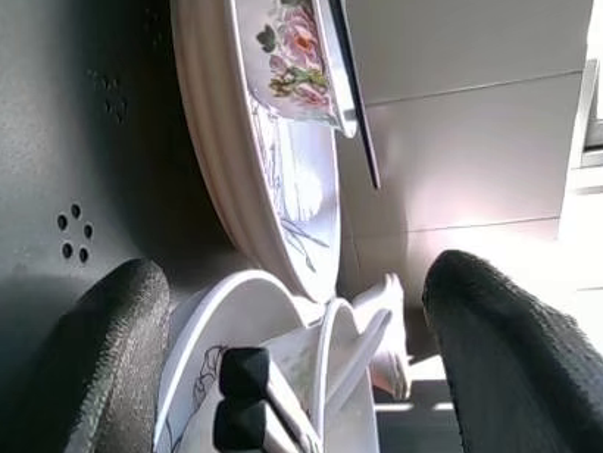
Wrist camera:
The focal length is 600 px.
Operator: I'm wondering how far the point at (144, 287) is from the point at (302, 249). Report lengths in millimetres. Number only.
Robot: 228
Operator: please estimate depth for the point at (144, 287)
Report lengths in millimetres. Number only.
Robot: 90
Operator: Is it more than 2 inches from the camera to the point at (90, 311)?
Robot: Yes
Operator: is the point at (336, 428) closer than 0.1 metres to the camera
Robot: No
